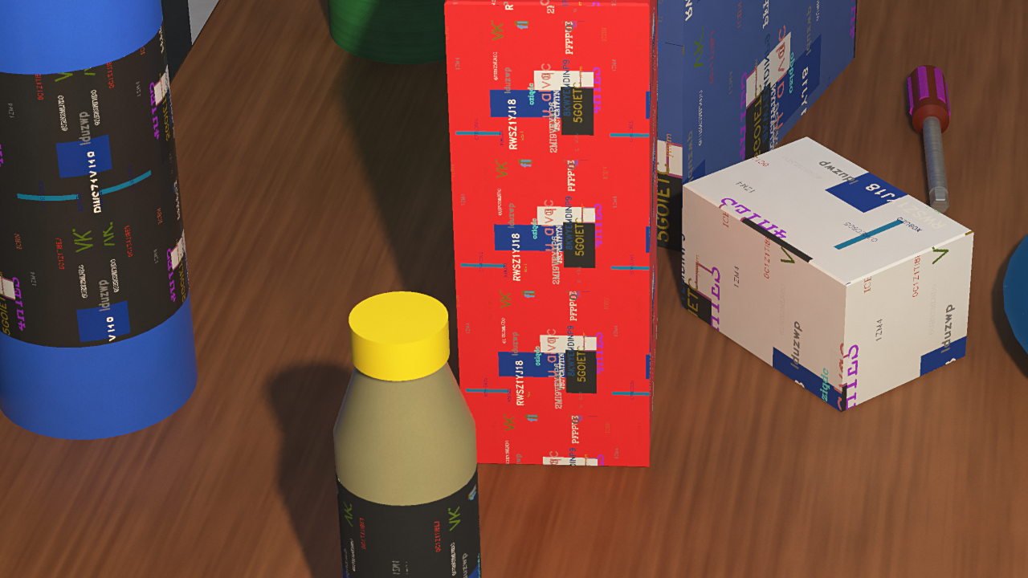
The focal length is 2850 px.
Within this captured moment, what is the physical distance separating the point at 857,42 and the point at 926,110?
9.7cm

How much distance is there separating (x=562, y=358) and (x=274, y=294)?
17.3 cm

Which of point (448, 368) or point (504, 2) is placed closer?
point (448, 368)

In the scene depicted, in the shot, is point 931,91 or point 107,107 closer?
point 107,107

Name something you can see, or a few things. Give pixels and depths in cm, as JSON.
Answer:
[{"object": "box", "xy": [826, 271], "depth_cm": 102.7}, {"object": "screwdriver", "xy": [932, 127], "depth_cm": 120.8}]

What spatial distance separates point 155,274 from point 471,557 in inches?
7.72

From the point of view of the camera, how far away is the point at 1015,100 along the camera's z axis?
1253 mm

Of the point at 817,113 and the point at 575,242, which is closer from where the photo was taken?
the point at 575,242

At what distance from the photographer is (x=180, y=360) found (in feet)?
3.457

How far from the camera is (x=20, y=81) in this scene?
969 millimetres

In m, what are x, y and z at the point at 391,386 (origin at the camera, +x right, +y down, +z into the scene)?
(-0.037, 0.029, 0.857)

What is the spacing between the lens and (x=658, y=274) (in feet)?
3.721

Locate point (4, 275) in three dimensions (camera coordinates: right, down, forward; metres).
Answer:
(-0.182, -0.005, 1.017)

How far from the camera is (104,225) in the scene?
1001 millimetres

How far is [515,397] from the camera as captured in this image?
1009mm

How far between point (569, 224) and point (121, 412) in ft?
0.622

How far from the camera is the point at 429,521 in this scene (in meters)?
0.874

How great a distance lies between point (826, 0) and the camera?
1238 mm
